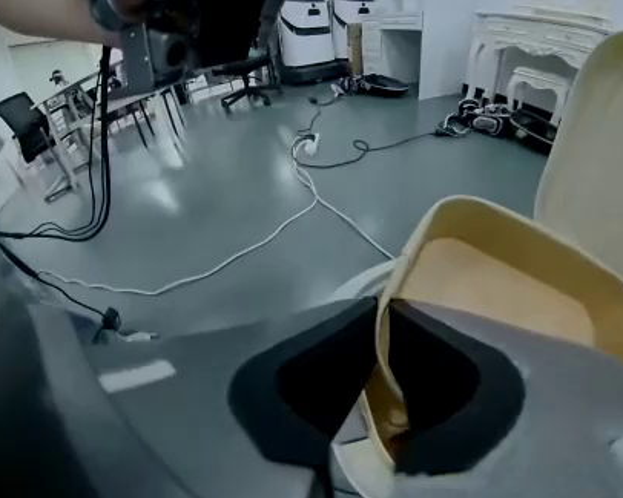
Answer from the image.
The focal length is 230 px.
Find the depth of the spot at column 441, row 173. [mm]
The depth is 871 millimeters.

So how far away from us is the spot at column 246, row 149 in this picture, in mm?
Estimated at 1384 millimeters.

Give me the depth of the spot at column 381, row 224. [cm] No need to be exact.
Around 78 centimeters.

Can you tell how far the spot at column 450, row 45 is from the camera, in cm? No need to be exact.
That's 117 centimeters.

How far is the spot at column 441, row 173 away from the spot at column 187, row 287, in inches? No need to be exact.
~42 inches

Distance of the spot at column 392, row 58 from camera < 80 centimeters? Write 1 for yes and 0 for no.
0

